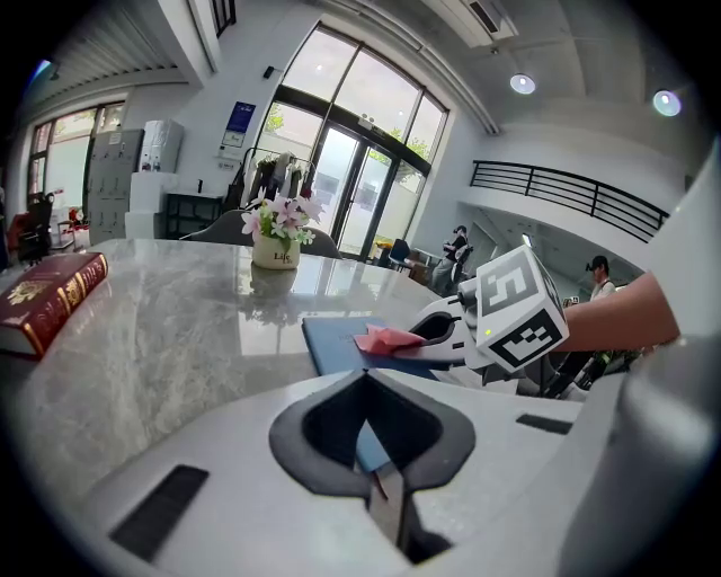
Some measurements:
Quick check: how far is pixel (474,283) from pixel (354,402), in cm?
16.2 cm.

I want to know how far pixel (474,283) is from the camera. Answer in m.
0.162 m.

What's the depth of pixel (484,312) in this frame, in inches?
5.0 in.

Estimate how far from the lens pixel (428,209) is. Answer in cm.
356.1 cm.

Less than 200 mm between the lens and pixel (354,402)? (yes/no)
Yes.

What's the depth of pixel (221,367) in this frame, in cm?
14.1 cm.

